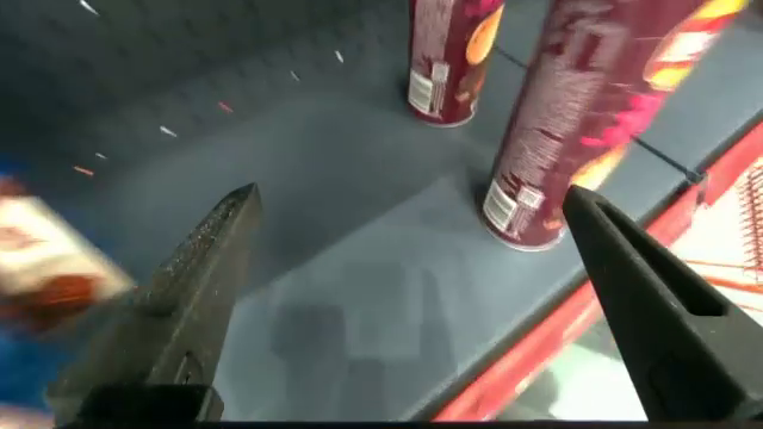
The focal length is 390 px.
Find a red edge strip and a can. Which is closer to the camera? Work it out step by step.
Red edge strip: pixel (496, 387), depth ~ 23.2 cm
Can: pixel (621, 48), depth ~ 14.3 cm
Compare the depths: 14.3 < 23.2
Closer: can
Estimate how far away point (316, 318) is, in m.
0.241
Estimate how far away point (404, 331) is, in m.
0.239
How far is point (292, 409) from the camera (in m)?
0.212
